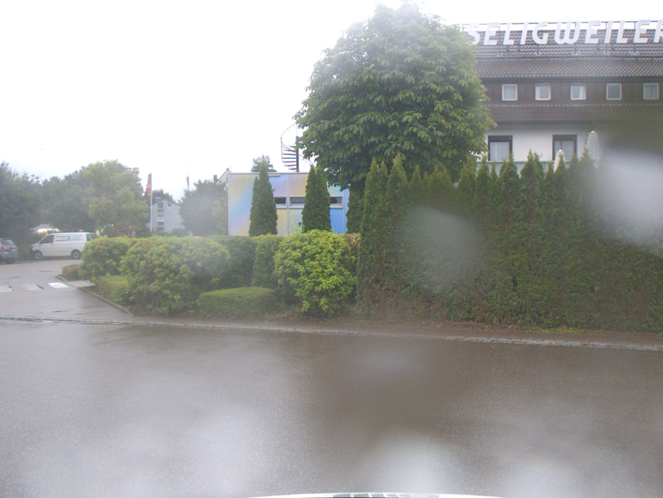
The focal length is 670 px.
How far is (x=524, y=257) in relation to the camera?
466 inches

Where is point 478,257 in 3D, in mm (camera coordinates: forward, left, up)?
(12227, -2702, -155)

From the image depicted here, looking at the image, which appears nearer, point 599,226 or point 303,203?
point 599,226

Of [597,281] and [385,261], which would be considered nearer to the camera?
[597,281]

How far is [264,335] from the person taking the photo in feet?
47.4

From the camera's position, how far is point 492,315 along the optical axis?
12140mm

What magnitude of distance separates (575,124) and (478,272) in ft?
75.1

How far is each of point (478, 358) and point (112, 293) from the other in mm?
10241

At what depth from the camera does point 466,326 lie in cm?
1216

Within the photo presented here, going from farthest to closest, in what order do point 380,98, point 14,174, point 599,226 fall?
point 14,174
point 380,98
point 599,226

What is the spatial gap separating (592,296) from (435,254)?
2874 mm

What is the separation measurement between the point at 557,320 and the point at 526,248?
131 cm

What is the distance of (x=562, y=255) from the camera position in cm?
1159

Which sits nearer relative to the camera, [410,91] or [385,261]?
[385,261]

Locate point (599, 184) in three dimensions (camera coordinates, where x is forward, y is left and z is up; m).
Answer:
(11.37, -4.62, 1.06)

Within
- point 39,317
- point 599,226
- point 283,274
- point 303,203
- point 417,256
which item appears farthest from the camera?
point 303,203

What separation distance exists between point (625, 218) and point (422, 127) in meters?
6.30

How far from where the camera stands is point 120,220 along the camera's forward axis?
1046 inches

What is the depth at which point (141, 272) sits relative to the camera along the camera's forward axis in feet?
50.4

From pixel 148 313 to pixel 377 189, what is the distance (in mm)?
5903

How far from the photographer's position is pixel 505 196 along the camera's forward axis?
12050mm

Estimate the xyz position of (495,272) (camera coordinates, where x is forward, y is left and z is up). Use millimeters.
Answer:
(12094, -2978, -396)

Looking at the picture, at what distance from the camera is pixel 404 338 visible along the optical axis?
1276 cm
